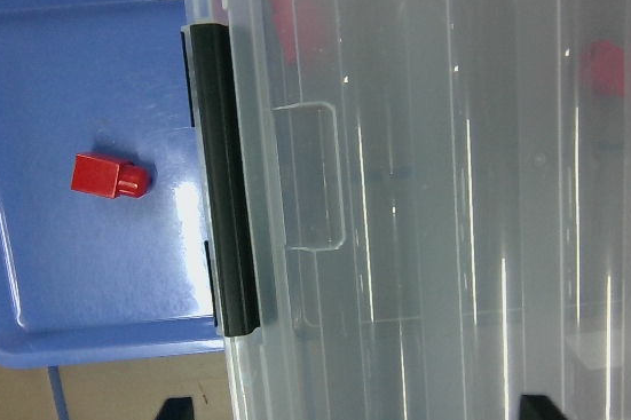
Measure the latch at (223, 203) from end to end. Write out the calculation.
Real size: about 17.5 cm
Endpoints: (204, 23), (237, 335)
Apparent size = sqrt((237 - 204)^2 + (335 - 23)^2) = 314 px
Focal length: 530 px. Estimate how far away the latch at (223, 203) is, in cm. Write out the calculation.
Distance from the camera = focal length * real size / apparent size = 530 * 17.5 / 314 = 29.5 cm
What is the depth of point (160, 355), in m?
0.47
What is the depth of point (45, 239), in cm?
47.3
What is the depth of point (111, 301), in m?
0.48
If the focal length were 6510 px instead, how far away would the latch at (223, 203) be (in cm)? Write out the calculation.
Distance from the camera = focal length * real size / apparent size = 6510 * 17.5 / 314 = 362.8 cm
